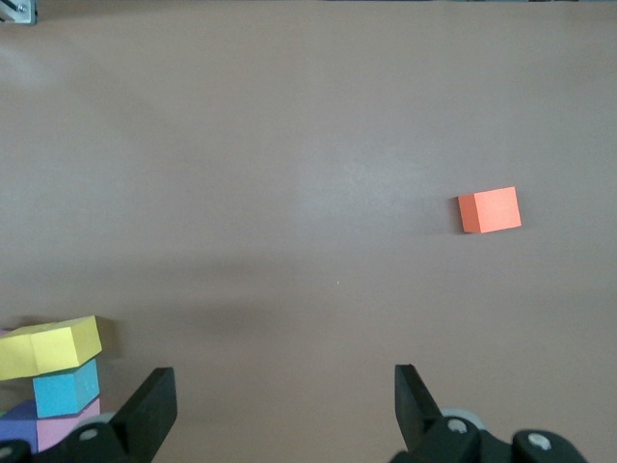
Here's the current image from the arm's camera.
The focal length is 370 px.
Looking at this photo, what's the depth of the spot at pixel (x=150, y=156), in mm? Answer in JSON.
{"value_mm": 591}
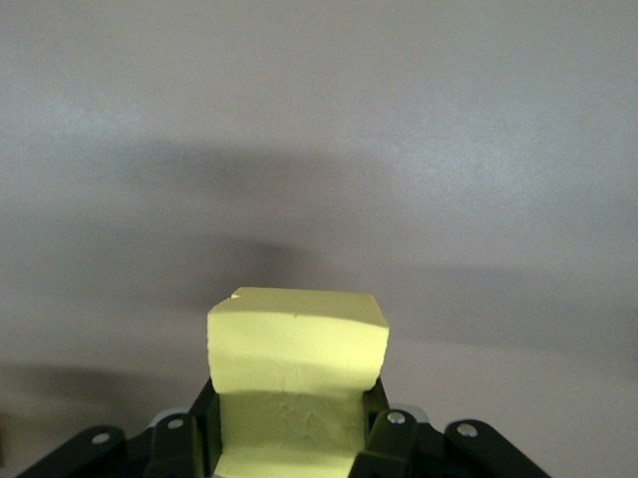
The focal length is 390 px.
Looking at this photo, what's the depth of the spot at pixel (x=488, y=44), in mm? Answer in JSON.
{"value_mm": 261}
